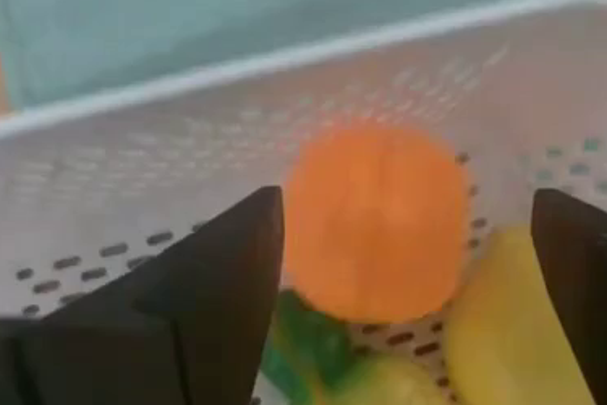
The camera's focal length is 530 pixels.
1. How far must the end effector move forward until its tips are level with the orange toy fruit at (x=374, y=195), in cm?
2.0 cm.
